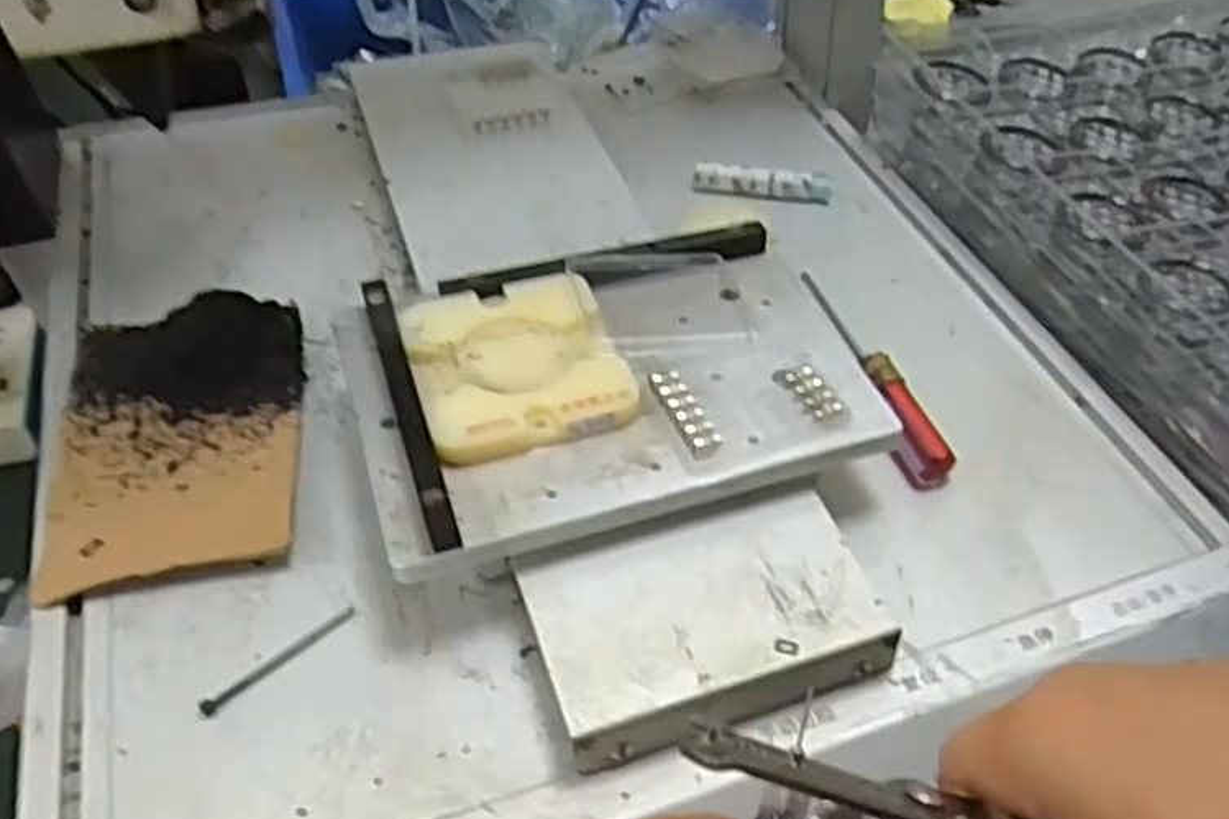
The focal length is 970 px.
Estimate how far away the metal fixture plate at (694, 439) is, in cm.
39.1
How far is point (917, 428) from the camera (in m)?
0.442
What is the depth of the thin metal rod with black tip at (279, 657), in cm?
34.7
